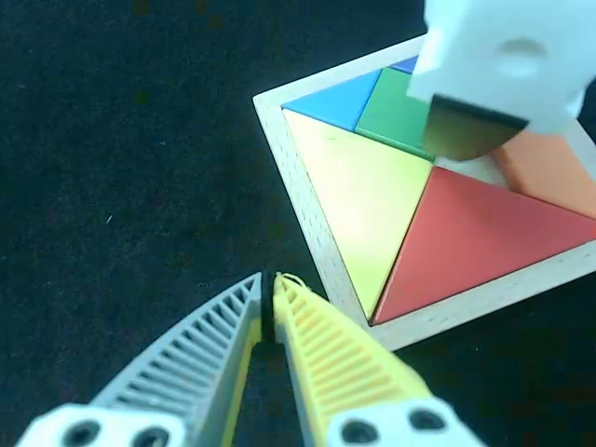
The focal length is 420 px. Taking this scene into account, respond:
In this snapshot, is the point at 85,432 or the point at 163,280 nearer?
the point at 85,432

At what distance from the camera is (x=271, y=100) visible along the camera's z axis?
195 mm

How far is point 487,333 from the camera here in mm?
154

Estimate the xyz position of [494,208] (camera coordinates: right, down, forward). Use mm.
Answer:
(82, -4, 169)

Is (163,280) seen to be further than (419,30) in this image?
No

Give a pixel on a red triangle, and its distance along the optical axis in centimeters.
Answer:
(484, 242), 16.5 centimeters

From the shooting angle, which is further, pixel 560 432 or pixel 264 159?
pixel 264 159

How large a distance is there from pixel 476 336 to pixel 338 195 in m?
0.074

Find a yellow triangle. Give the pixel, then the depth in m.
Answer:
(363, 204), 0.174 m

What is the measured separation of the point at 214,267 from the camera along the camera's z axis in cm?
17.0

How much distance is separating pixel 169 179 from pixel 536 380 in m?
0.161

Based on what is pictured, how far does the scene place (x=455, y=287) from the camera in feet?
0.524

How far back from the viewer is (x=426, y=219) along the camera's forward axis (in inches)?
6.68

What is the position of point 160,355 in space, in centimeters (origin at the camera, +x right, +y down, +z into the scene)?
(-2.9, 3.1, 9.7)

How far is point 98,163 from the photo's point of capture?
19.1 cm

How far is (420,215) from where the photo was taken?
0.560ft

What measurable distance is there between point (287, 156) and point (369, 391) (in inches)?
4.63

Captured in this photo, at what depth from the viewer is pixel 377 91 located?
193 millimetres

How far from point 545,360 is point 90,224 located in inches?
7.21
